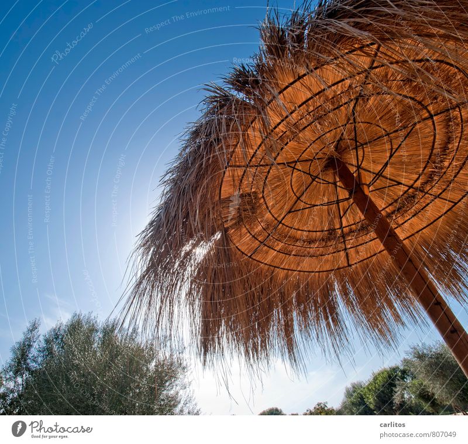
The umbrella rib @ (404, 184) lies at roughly 6.7 feet from the camera.
